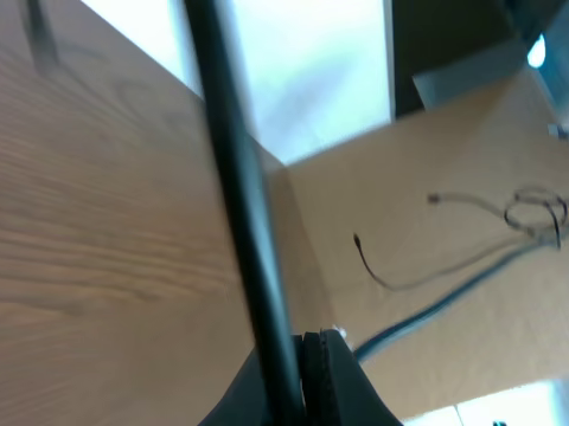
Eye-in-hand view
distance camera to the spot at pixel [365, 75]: 33.6 inches
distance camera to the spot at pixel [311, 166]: 47.7 inches
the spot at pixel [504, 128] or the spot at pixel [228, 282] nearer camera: The spot at pixel [228, 282]
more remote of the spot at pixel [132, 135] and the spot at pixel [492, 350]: The spot at pixel [492, 350]
